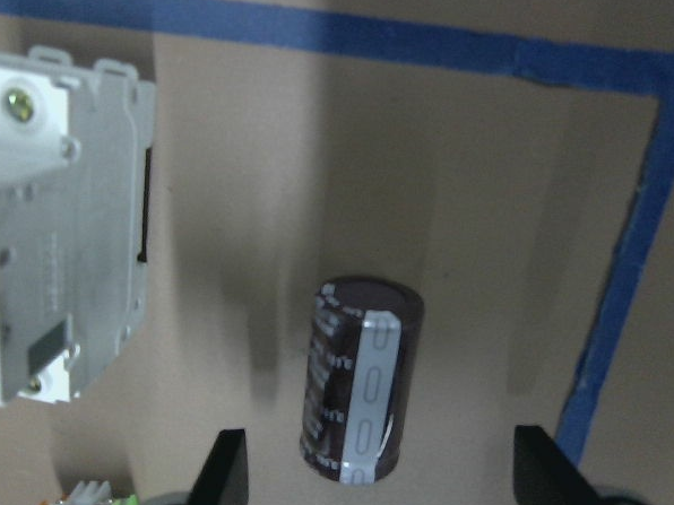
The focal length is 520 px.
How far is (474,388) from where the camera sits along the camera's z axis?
0.164 metres

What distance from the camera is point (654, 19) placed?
0.125 meters

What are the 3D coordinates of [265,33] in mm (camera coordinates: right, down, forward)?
(-18, -56, 134)

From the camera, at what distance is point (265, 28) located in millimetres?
134

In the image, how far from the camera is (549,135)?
0.136 meters

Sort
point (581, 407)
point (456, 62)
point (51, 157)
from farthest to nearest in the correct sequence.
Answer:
point (581, 407) → point (456, 62) → point (51, 157)

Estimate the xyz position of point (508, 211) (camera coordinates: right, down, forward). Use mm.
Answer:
(47, -11, 144)

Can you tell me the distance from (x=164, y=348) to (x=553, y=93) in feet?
0.448

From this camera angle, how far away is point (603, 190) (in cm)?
14.0

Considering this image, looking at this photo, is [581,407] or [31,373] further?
[581,407]

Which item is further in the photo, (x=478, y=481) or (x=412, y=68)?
(x=478, y=481)

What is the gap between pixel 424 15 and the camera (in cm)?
13.0

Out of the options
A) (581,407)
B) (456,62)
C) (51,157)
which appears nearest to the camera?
(51,157)

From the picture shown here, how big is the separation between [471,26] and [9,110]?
0.105 meters

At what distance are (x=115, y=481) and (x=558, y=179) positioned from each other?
18.1 cm

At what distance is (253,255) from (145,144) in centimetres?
4.3

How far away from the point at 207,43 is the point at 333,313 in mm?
77

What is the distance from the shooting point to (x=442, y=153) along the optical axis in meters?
0.140

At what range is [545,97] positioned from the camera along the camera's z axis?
13.3cm

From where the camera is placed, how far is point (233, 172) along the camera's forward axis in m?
0.147

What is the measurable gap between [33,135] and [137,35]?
0.157 ft

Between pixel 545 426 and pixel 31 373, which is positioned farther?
pixel 545 426

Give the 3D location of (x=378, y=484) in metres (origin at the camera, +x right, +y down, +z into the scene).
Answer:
(0.014, 0.080, 0.180)
